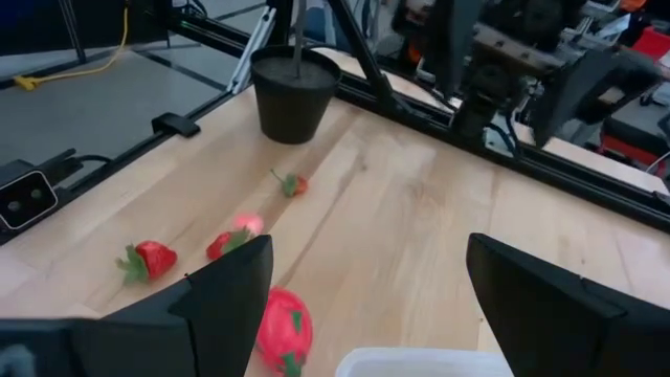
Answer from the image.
Prompt: In order to align with the big strawberry seen at x=285, y=330, should the arm translate left or right? Return JSON.
Response: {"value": "left"}

Prompt: Is the separation between the small red strawberry seen at x=226, y=241 and the tool tip below 39 centimetres? Return JSON.
Response: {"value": true}

Prompt: Determine if the end effector, advanced 4.1 centimetres along its pointing direction, would still be short of the big strawberry seen at x=285, y=330. Return JSON.
Response: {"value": true}

